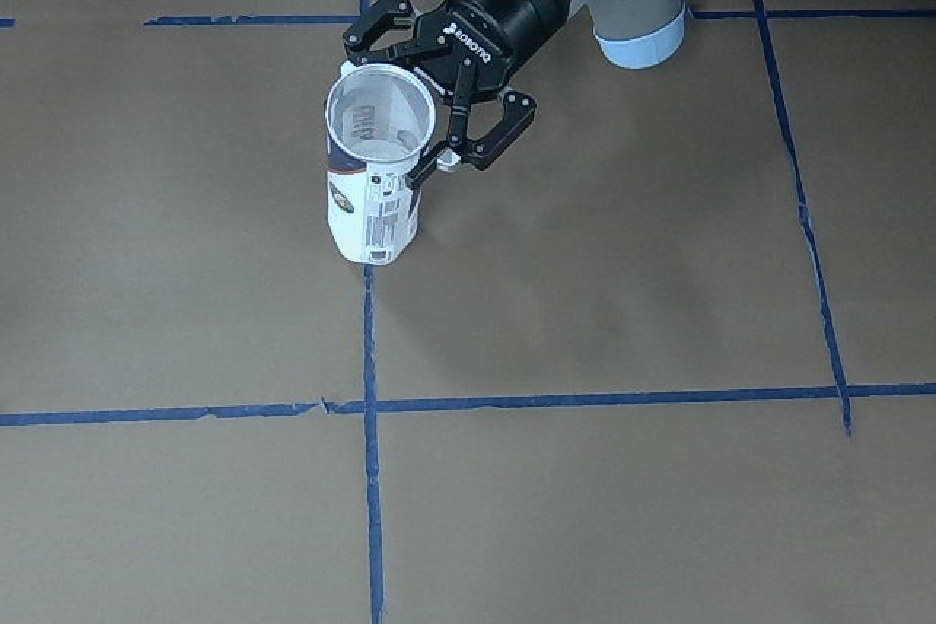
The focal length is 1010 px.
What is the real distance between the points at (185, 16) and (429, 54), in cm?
36.8
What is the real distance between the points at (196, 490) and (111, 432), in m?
0.085
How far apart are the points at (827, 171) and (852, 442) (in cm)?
26.5
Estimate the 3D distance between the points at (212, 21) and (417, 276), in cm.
34.0
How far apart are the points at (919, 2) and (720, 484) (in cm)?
56.6
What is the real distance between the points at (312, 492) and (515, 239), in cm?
28.4
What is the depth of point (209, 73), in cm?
96.4
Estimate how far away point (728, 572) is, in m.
0.792
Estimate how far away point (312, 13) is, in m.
0.996
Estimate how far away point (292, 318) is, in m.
0.863
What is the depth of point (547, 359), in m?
0.860
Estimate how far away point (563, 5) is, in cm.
73.8
